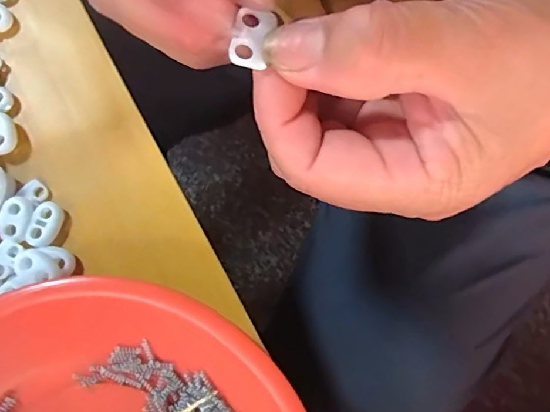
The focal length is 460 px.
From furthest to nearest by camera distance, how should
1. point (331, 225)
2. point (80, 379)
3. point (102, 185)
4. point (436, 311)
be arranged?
point (331, 225)
point (436, 311)
point (102, 185)
point (80, 379)

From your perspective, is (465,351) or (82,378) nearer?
(82,378)

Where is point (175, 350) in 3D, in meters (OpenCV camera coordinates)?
(-0.044, 0.063, 0.205)

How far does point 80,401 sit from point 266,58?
0.174m

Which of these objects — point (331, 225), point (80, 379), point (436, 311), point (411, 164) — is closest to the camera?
point (411, 164)

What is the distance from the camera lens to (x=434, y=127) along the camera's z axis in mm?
127

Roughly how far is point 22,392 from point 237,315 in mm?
100

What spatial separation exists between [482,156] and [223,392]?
0.468ft

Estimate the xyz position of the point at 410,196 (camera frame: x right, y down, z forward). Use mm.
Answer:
(38, -3, 130)

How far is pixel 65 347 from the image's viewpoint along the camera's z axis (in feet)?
0.672

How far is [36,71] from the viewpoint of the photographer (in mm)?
242

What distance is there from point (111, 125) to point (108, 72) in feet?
0.100

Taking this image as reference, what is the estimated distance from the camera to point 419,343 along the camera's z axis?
281 millimetres

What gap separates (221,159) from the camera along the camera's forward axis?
2.579ft

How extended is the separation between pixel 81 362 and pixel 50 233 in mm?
62

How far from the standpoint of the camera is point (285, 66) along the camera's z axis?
124 millimetres

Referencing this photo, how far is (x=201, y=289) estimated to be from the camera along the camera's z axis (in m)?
0.223

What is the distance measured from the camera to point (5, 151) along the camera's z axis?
226mm

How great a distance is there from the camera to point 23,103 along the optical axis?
238 mm

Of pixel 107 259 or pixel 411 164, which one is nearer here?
pixel 411 164

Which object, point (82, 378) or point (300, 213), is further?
point (300, 213)

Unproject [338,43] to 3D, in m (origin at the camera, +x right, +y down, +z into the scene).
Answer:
(0.017, -0.042, 0.117)
